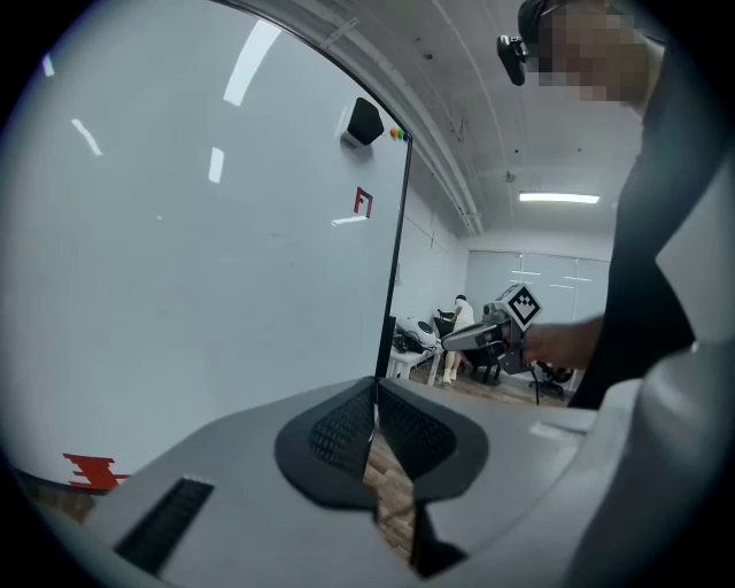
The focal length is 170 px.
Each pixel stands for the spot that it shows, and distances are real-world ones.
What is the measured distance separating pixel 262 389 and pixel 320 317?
0.162 m

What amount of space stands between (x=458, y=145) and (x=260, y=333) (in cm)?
287.3

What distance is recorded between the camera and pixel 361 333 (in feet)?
1.306

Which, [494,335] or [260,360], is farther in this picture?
[494,335]

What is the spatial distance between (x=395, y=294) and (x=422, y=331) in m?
0.607

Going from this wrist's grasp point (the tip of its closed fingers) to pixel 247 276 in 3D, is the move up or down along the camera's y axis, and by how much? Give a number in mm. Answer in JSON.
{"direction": "up", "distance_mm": 77}

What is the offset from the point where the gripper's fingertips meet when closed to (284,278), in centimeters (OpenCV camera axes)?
(-14.0, -7.6, 14.1)

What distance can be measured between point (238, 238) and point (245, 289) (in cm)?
7.1

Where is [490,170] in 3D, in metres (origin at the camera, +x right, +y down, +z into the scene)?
(1.856, -1.879, 1.999)

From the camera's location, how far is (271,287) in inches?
9.38

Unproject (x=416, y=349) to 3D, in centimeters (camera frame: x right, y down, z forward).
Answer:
(39.0, 47.5, 138.1)

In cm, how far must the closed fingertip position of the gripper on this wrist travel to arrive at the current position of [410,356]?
129.2

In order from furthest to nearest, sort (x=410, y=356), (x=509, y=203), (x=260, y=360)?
(x=509, y=203) > (x=410, y=356) > (x=260, y=360)

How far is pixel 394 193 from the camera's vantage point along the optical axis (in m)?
0.422

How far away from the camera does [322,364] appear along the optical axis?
0.325 meters

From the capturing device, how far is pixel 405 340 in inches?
55.28

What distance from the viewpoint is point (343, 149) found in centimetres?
28.8

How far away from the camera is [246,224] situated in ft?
0.650

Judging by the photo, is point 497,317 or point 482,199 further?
point 482,199

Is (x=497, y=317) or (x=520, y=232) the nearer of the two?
(x=497, y=317)

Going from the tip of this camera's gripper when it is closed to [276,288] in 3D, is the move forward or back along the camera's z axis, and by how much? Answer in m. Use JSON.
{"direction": "forward", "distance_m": 0.134}

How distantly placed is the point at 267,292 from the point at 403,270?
77.34 inches

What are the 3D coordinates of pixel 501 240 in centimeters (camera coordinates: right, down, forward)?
(258.3, -103.1, 284.9)

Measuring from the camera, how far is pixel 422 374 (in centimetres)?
232.9

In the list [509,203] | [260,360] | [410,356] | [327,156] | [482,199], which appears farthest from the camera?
[482,199]

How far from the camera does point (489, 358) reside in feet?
0.955

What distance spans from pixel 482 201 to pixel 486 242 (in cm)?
82.7
